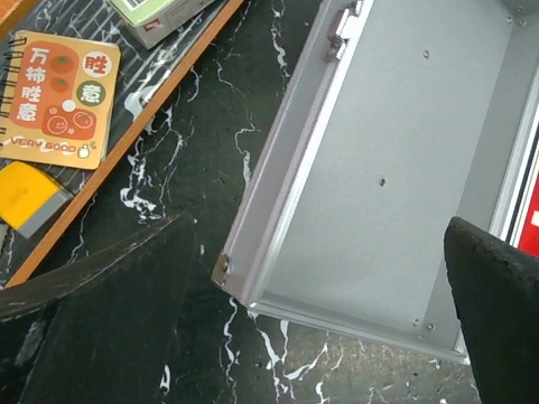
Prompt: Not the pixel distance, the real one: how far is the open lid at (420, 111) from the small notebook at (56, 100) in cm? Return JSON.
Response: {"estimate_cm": 28.6}

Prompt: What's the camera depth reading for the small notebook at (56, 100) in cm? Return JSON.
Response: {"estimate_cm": 35.0}

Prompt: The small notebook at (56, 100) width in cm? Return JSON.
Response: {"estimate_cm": 8.3}

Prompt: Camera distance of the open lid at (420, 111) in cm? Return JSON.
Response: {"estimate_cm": 27.1}

